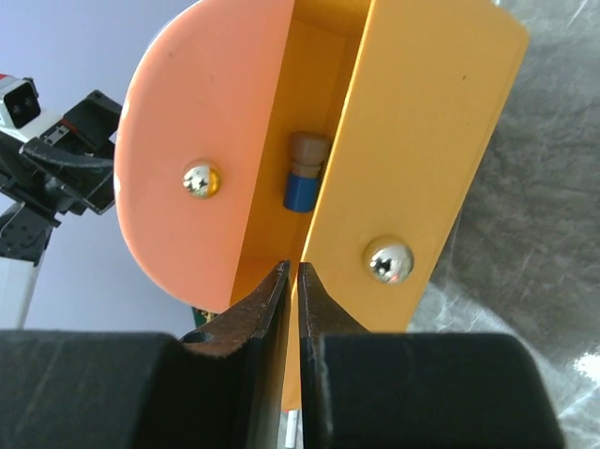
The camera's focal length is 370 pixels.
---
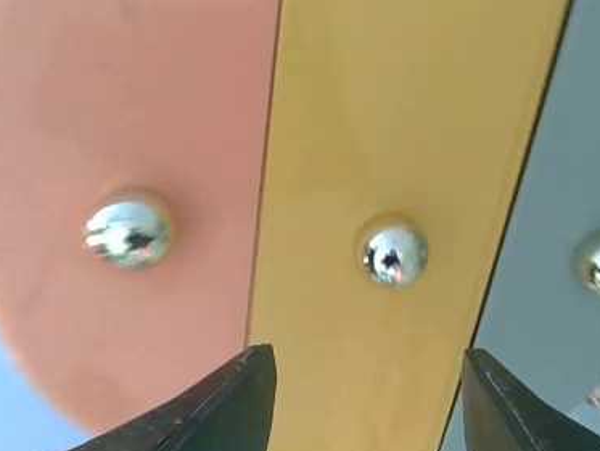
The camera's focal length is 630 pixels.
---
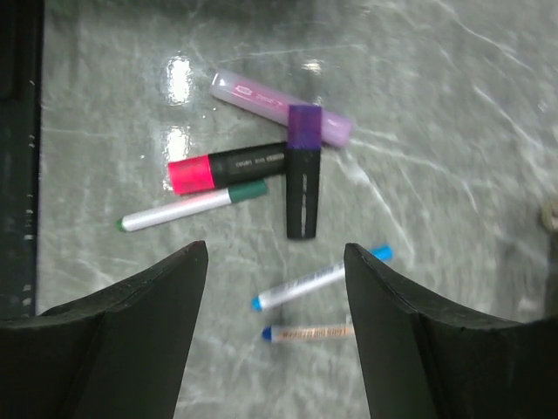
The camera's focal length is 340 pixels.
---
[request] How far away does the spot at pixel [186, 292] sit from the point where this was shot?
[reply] About 0.123 meters
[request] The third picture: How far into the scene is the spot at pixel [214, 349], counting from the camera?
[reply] About 0.283 meters
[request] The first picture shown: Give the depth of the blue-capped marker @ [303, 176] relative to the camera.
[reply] About 0.275 meters
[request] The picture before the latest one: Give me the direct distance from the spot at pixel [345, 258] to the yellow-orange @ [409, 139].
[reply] About 0.042 meters
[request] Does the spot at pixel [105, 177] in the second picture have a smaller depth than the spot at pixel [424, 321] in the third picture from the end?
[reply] Yes
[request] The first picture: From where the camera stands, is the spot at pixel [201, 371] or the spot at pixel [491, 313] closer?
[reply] The spot at pixel [201, 371]
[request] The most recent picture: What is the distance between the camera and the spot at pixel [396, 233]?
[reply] About 0.295 meters
